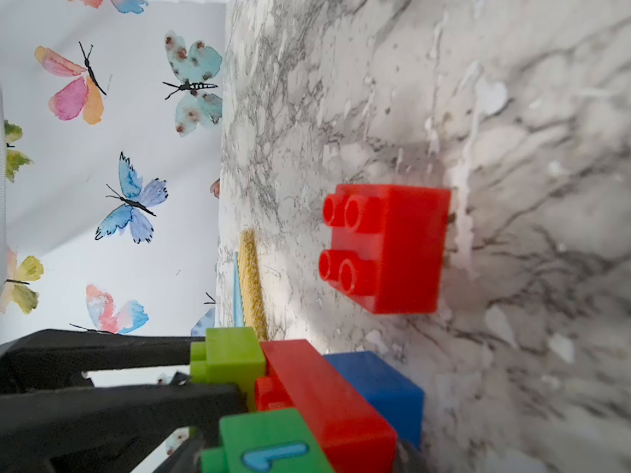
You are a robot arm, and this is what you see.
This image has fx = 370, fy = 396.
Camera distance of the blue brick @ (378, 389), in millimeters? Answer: 106mm
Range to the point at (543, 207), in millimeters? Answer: 76mm
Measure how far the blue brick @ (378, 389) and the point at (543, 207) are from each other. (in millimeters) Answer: 61mm
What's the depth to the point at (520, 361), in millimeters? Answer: 78mm
